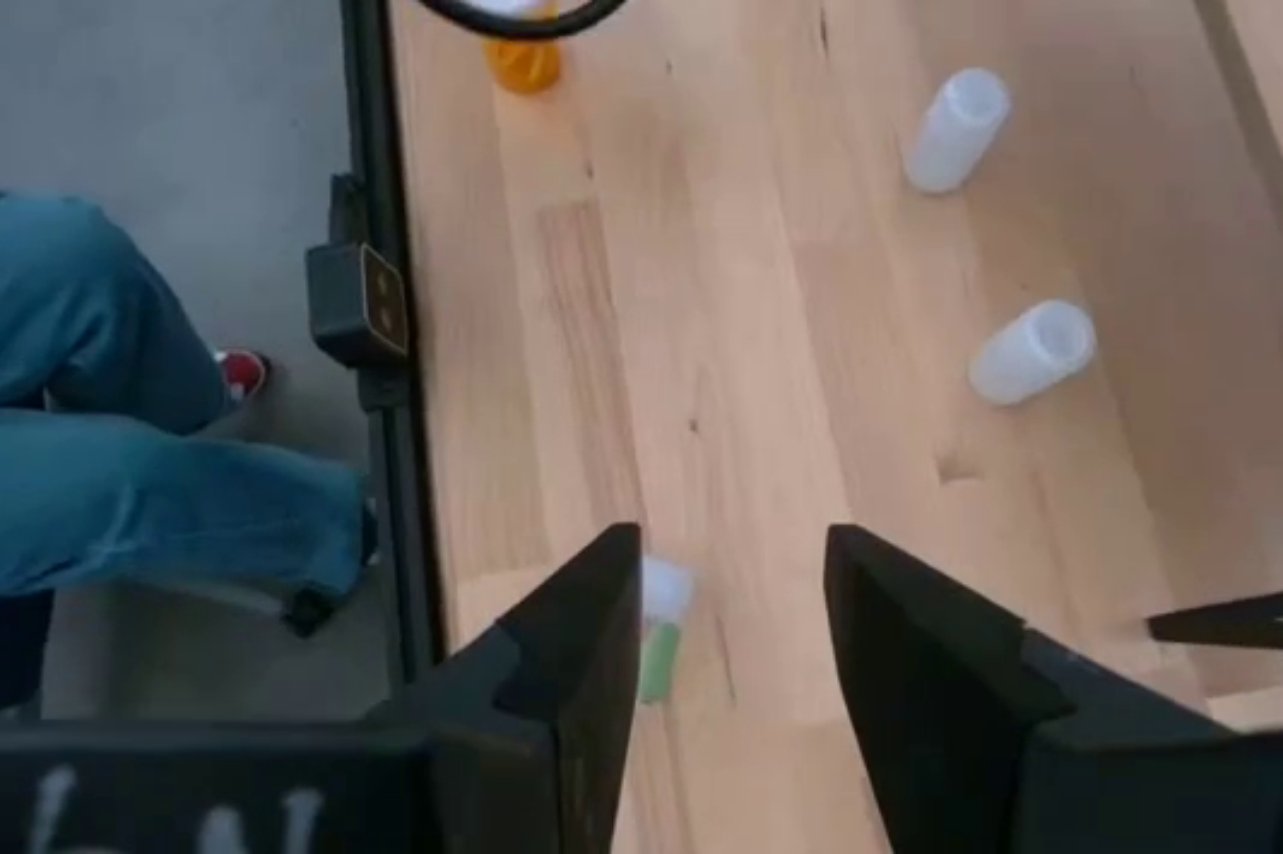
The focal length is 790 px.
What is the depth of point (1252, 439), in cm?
37.7
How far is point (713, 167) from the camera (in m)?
0.409
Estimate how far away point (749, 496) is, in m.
0.370
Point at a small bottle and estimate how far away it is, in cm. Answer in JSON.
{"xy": [966, 116], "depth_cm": 34.8}
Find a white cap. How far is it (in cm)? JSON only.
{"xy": [665, 578], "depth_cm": 33.4}
